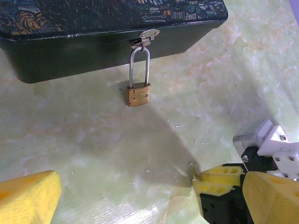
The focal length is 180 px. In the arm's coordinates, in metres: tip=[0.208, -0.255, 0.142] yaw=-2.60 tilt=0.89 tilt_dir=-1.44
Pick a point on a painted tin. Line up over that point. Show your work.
Painted tin: pixel (93, 46)
Spot straight below the gripper: (100, 165)
Offset right in the picture: about -0.029 m
Offset up in the picture: about 0.103 m
Picture right, in the arm's axes = (cos(yaw), sin(yaw)) = (cos(-2.60), sin(-2.60)) = (-0.857, -0.516)
Picture up, in the arm's axes = (-sin(yaw), cos(yaw)) = (0.516, -0.857)
Move = offset right * picture right + offset up * picture up = -0.029 * (-0.857, -0.516) + 0.103 * (0.516, -0.857) = (0.078, -0.073) m
Goal = tip + move = (0.208, -0.255) + (0.078, -0.073) = (0.286, -0.328) m
Length of the move = sqrt(0.078^2 + (-0.073)^2) = 0.107 m
Lined up before the move (within 0.02 m)? 0.107 >= 0.02, so no
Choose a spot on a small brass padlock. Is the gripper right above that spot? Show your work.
Small brass padlock: pixel (139, 94)
Spot straight below the gripper: (100, 165)
Offset right in the picture: about 0.036 m
Offset up in the picture: about 0.085 m
Picture right, in the arm's axes = (cos(yaw), sin(yaw)) = (cos(-2.60), sin(-2.60)) = (-0.857, -0.516)
Picture up, in the arm's axes = (-sin(yaw), cos(yaw)) = (0.516, -0.857)
Move = offset right * picture right + offset up * picture up = 0.036 * (-0.857, -0.516) + 0.085 * (0.516, -0.857) = (0.013, -0.091) m
Goal = tip + move = (0.208, -0.255) + (0.013, -0.091) = (0.221, -0.346) m
Length of the move = sqrt(0.013^2 + (-0.091)^2) = 0.092 m
Lined up (within 0.02 m)? 0.092 >= 0.02, so no
